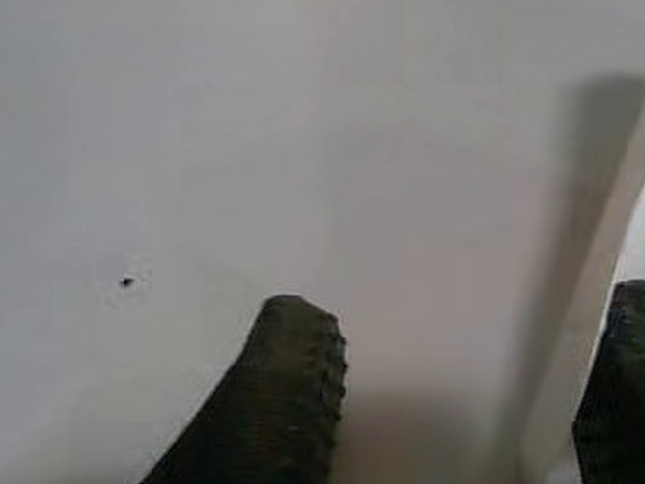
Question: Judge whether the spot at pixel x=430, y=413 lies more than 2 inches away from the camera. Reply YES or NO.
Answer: YES

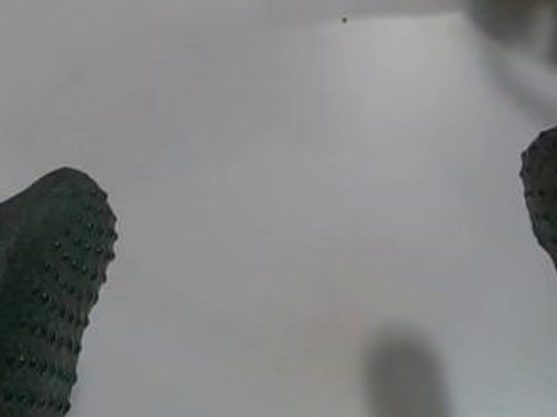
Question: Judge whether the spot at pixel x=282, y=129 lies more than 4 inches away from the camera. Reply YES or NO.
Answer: YES

